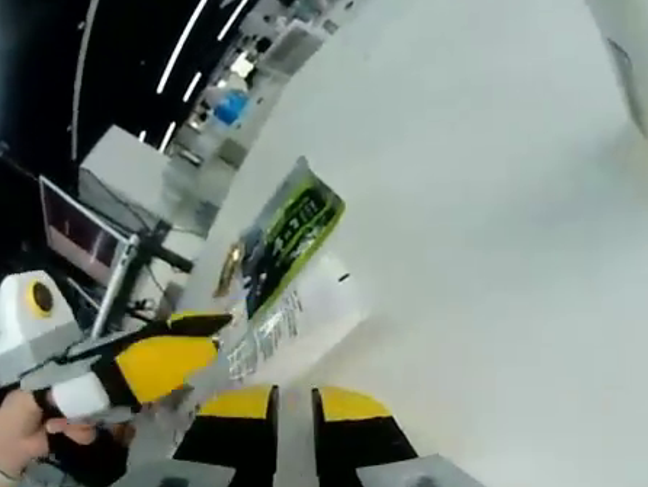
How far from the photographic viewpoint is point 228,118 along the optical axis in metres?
2.816

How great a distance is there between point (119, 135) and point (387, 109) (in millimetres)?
5252

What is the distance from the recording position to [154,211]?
392.3 cm

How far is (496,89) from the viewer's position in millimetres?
131

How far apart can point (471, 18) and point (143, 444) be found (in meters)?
0.610

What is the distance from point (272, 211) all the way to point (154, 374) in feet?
0.665

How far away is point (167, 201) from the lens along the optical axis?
406.5 centimetres

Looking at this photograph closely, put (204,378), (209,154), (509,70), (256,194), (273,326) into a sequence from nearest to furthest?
(509,70)
(273,326)
(204,378)
(256,194)
(209,154)

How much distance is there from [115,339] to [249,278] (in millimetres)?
129

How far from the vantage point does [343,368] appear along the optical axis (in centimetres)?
12.7

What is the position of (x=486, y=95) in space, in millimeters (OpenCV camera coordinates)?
(90, -80, 137)

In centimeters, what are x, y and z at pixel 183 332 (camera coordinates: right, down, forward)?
(-9.7, 6.2, 19.4)

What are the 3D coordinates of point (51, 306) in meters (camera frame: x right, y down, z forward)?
(-0.192, 0.044, 0.152)

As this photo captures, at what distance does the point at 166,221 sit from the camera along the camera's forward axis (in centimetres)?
401.7

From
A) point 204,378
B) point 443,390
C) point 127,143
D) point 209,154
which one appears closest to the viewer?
point 443,390

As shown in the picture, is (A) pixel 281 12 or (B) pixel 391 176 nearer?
(B) pixel 391 176

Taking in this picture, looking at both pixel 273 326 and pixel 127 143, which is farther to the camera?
pixel 127 143

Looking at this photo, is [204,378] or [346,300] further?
[204,378]

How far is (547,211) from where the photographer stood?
8.5cm

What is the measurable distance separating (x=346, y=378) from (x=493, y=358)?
0.212 ft

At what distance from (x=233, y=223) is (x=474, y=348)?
0.423 meters

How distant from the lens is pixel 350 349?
131mm

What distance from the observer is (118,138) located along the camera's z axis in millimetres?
3918
